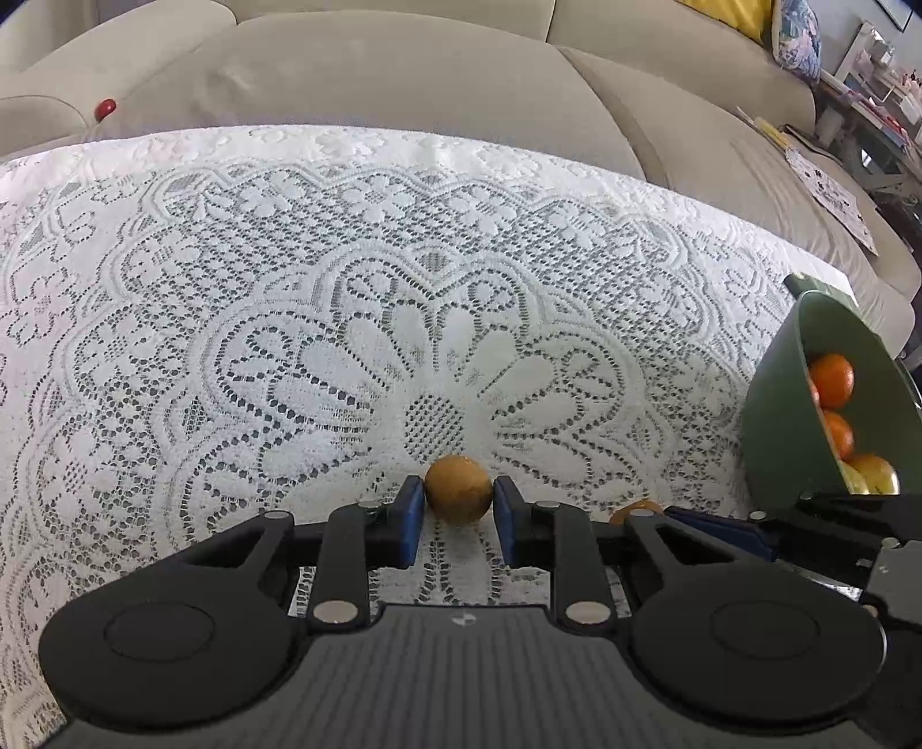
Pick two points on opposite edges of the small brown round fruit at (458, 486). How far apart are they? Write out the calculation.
Real span ≈ 2.6 cm
Edges: (458, 454), (458, 525)
Span in the image = 525 − 454 = 71 px
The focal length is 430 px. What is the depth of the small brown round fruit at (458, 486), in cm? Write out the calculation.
Distance from the camera = focal length × real span / span in the image = 430 × 2.6 / 71 = 15.7 cm
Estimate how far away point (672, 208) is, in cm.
36.8
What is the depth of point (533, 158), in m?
0.351
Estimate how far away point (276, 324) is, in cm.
20.4
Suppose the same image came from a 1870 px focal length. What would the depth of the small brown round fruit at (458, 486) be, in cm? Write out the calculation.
Distance from the camera = focal length × real span / span in the image = 1870 × 2.6 / 71 = 68.5 cm
